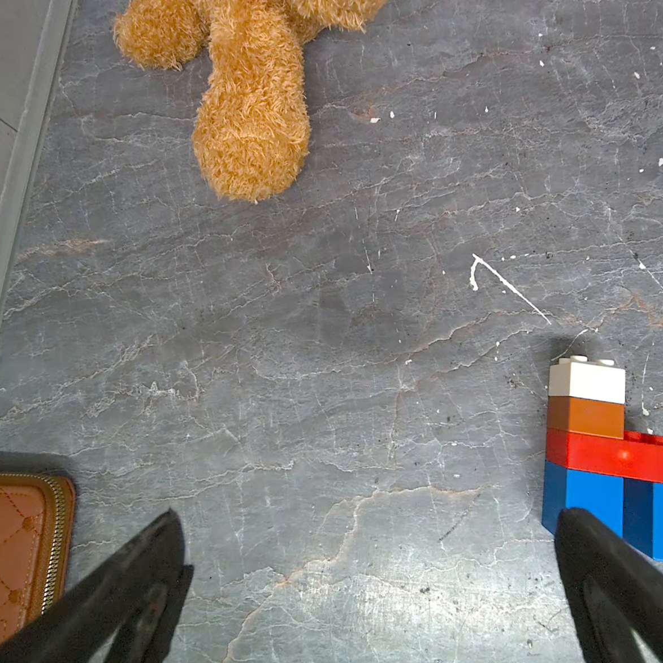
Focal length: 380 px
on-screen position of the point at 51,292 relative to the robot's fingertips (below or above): Above
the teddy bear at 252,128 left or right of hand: Left
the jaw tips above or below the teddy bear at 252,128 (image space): Below
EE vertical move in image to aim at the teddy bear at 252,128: Up
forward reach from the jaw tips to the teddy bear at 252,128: 7.8 in
